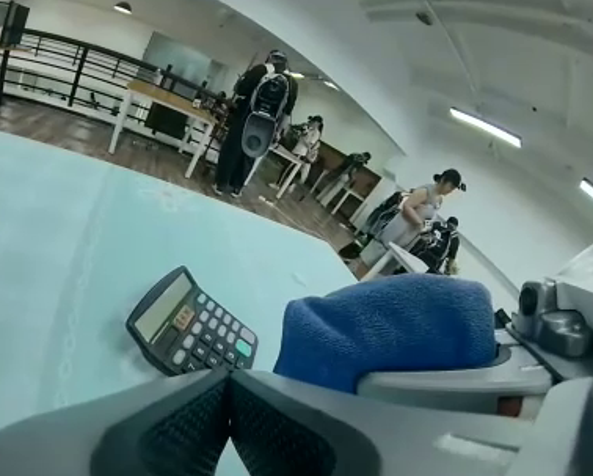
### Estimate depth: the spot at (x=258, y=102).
2148 mm

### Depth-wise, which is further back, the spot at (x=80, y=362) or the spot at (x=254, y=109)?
the spot at (x=254, y=109)

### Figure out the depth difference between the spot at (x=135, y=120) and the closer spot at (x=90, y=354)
2658 mm

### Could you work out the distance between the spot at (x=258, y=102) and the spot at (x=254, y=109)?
68 mm

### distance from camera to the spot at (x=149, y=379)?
167 mm

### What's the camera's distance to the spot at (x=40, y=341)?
114 mm

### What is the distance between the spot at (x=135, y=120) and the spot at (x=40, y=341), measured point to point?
3897 mm

